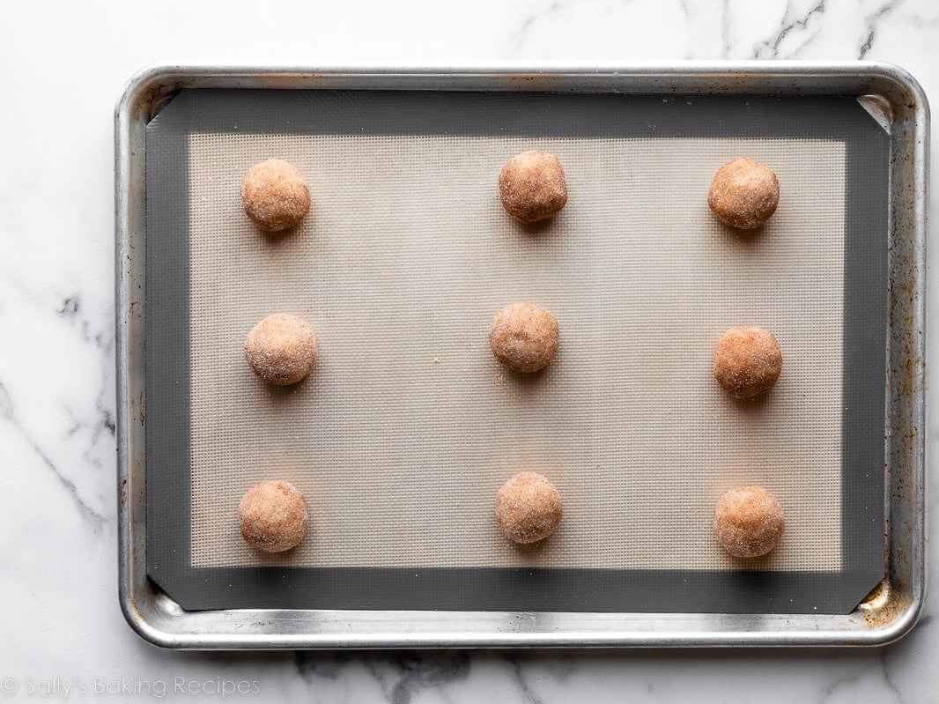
Please work out how wide the cookie dough ball at pixel (281, 349) is. Roughly is fine.
Answer:
Approximately 4 cm.
Planning a pinch grasp: is the snickerdoodle dough ball at pixel (743, 194) narrower than the 9 cm finger gap?
Answer:
Yep.
I want to know how far the silicone baking mat at pixel (480, 418) is from the snickerdoodle dough ball at pixel (743, 194). Roughly is fine.
Answer:
Approximately 19 cm.
Would a 80 cm slot accommodate the metal baking sheet rim widthwise?
Answer:
Yep.
